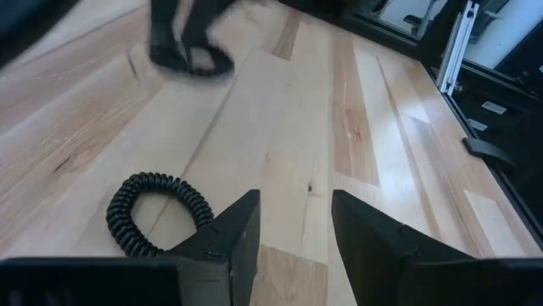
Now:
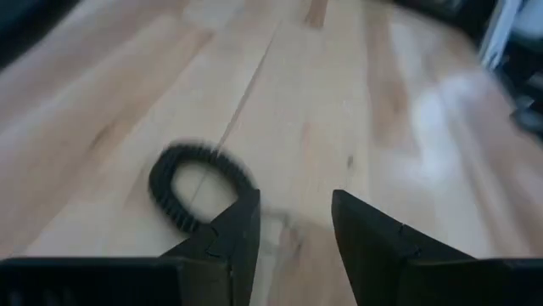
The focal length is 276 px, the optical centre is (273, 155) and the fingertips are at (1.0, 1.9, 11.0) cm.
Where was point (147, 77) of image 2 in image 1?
[112, 108]
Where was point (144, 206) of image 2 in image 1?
[101, 238]
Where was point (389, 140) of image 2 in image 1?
[348, 167]
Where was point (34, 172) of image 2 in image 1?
out of view
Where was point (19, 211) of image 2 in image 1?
out of view
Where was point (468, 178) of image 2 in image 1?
[422, 201]
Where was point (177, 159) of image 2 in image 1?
[139, 187]
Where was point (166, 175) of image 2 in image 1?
[127, 203]
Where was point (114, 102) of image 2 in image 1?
[77, 133]
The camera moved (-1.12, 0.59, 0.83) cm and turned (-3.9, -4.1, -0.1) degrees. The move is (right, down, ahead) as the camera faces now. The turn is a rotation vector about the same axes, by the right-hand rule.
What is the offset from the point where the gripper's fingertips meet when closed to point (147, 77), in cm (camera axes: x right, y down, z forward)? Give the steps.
Same point in image 1: (112, 108)
Lens distortion: small
Without the rotation = (112, 108) rotated by (3.9, 4.1, 0.1) degrees = (136, 90)
Parallax in y = 90 − 77 = 13 px
Pixels from centre = 90 − 155 = -65 px
Depth = (focal length × move down − pixels from centre × move ahead) / parallax = (276 × 0.59 − (-65) × 0.83) / 13 = (162.84 − (-53.95)) / 13 = 216.79 / 13 = 16.7 cm
Right of the camera = (x − centre x) × depth / focal length = (147 − 273) × 16.7 / 276 = -7.6 cm
Down from the camera = (y − centre y) × depth / focal length = (77 − 155) × 16.7 / 276 = -4.7 cm
Offset = (right, down, depth) − fingertips = (-7.6, -4.7, 16.7) − (1.0, 1.9, 11.0) = (-8.6, -6.6, 5.7) cm
Between the fingers? no
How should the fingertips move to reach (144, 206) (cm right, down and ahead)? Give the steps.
Same point in image 1: (101, 238)
Lens distortion: small, but the parallax is too slight for a reliable depth
Depth ≈ 12.0 cm
Right of the camera = (x − centre x) × depth / focal length = (144 − 273) × 12.0 / 276 = -5.6 cm
Down from the camera = (y − centre y) × depth / focal length = (206 − 155) × 12.0 / 276 = 2.2 cm
Offset = (right, down, depth) − fingertips = (-5.6, 2.2, 12.0) − (1.0, 1.9, 11.0) = (-6.6, 0.3, 1.0) cm
Between the fingers? no
